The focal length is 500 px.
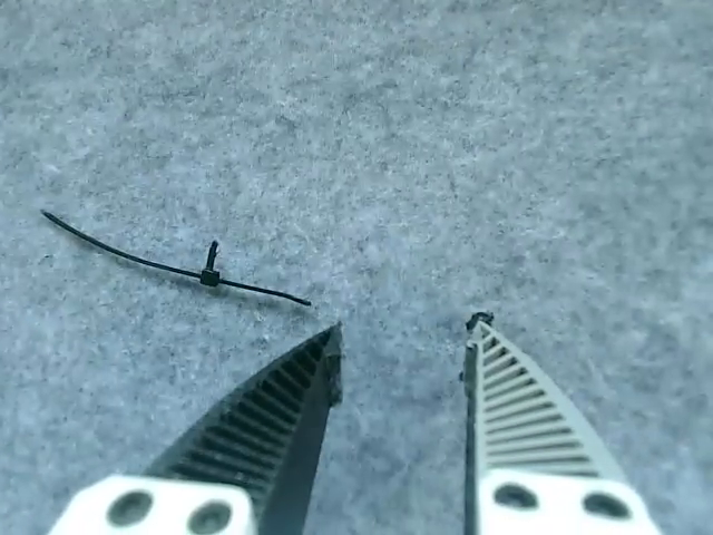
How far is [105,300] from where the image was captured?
0.548 ft

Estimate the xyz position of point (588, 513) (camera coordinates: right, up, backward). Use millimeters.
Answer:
(33, -35, -71)

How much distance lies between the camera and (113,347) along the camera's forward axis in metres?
0.161

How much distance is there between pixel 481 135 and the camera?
0.152 m

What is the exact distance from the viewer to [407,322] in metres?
0.142

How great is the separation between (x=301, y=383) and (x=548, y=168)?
0.093m

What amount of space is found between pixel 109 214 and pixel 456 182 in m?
0.119

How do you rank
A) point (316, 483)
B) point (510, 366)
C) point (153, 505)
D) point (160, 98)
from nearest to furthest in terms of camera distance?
point (153, 505)
point (510, 366)
point (316, 483)
point (160, 98)

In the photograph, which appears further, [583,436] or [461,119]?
[461,119]

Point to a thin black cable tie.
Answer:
(211, 276)

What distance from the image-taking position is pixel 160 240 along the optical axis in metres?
0.168

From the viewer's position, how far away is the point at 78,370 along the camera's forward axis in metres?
0.162

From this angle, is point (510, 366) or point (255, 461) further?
point (510, 366)

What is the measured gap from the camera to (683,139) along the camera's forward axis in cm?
13.9

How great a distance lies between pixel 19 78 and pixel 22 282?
89 mm

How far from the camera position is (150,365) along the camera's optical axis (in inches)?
6.17

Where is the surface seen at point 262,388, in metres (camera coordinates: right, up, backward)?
(-0.020, -0.026, -0.107)

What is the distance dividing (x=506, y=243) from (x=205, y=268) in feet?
0.299
